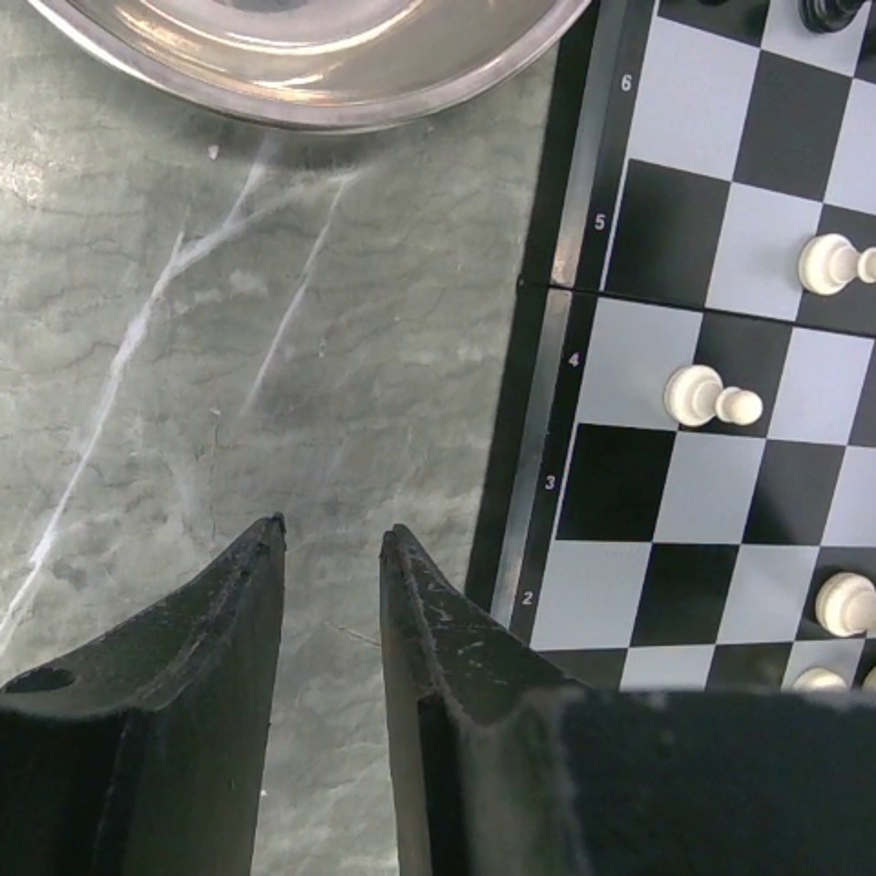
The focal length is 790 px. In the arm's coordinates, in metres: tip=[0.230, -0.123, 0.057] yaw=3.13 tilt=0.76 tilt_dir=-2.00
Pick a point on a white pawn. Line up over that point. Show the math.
White pawn: pixel (834, 263)
Going straight down, the gripper lands at: (268, 476)
Gap right in the picture ≈ 0.145 m
Gap up in the picture ≈ 0.053 m
Picture right, in the arm's axes = (cos(yaw), sin(yaw)) = (cos(3.13), sin(3.13)) = (-1.000, 0.012)
Picture up, in the arm's axes = (-sin(yaw), cos(yaw)) = (-0.012, -1.000)
Move = gap right · picture right + gap up · picture up = 0.145 · (-1.000, 0.012) + 0.053 · (-0.012, -1.000) = (-0.146, -0.051) m
Goal = tip + move = (0.230, -0.123) + (-0.146, -0.051) = (0.084, -0.174) m
Length of the move = √((-0.146)² + (-0.051)²) = 0.155 m
Already lined up (within 0.02 m)? 0.155 ≥ 0.02, so no
